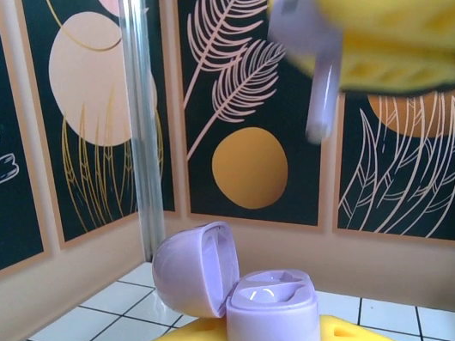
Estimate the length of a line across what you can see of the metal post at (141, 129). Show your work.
Real size: about 5.5 cm
Edges: (130, 130), (155, 128)
Size in pixels = sqrt((155 - 130)^2 + (130 - 128)^2) = 25 px
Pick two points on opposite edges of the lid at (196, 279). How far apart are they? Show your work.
Real size: about 2.1 cm
Edges: (189, 229), (203, 317)
Size in pixels = sqrt((203 - 189)^2 + (317 - 229)^2) = 89 px
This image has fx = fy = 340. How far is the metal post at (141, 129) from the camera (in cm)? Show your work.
Depth = focal length * real size / size in pixels = 340 * 5.5 / 25 = 74.8 cm
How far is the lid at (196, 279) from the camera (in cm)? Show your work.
Depth = focal length * real size / size in pixels = 340 * 2.1 / 89 = 8.0 cm
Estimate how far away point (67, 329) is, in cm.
55.8
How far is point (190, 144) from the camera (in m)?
0.772
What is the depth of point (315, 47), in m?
0.073
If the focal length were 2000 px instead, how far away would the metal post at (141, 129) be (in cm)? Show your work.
Depth = focal length * real size / size in pixels = 2000 * 5.5 / 25 = 440.0 cm
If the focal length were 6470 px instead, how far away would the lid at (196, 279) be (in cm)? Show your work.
Depth = focal length * real size / size in pixels = 6470 * 2.1 / 89 = 152.7 cm
